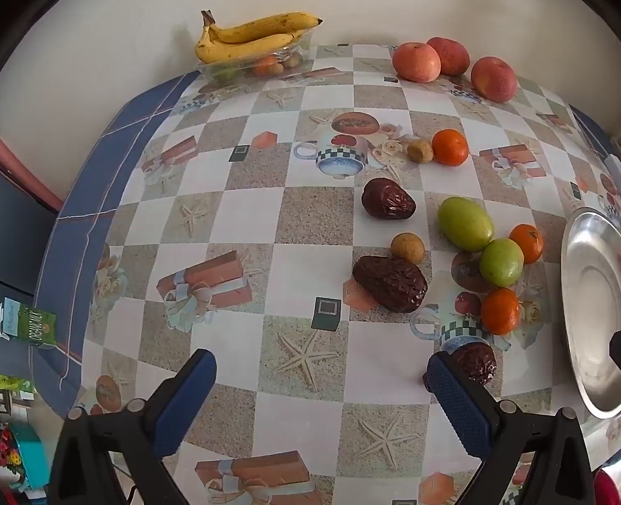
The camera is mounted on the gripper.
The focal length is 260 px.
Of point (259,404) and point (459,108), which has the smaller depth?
Point (259,404)
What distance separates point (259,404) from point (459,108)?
390mm
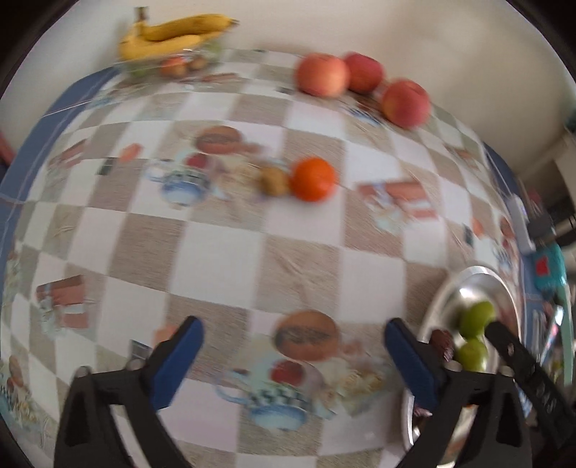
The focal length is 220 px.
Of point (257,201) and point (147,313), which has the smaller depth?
Point (147,313)
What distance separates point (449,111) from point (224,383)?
594mm
